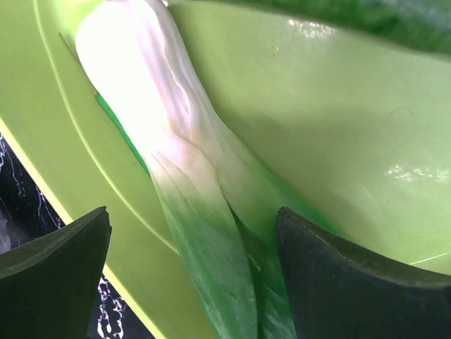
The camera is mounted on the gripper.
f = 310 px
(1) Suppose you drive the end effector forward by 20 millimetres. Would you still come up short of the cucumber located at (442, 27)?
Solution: yes
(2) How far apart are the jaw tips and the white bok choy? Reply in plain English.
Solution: Looks like 18 millimetres.
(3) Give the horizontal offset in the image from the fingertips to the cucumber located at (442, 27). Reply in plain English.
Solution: 115 millimetres right to line up with the cucumber located at (442, 27).
